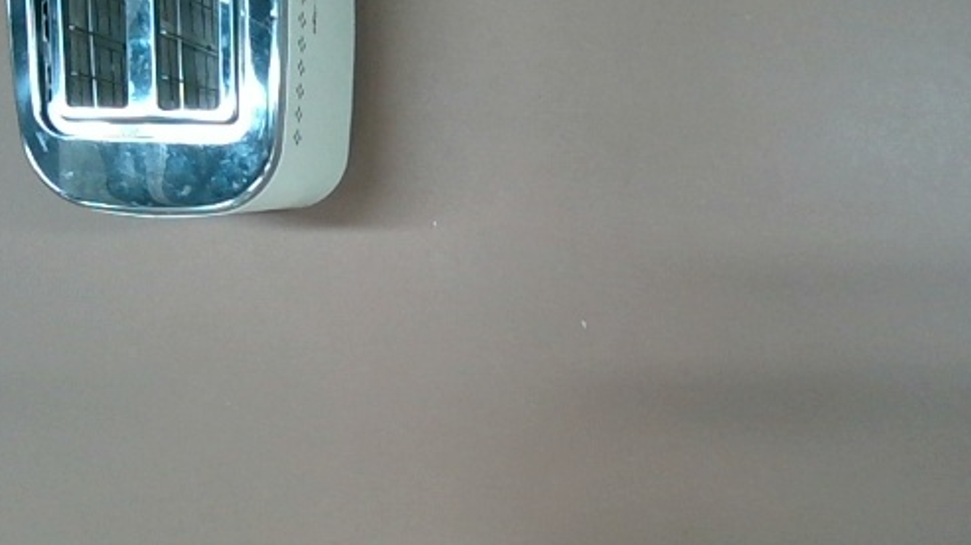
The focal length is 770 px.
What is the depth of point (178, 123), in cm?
42.0
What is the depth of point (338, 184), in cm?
59.0
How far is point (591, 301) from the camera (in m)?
0.593
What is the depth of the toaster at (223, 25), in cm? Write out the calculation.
Actual size ≈ 20.1 cm
Opposite edges: (10, 25), (352, 25)
Apparent size = 352 - 10 = 342 px
Distance = focal length * actual size / apparent size = 770 * 20.1 / 342 = 45.3 cm
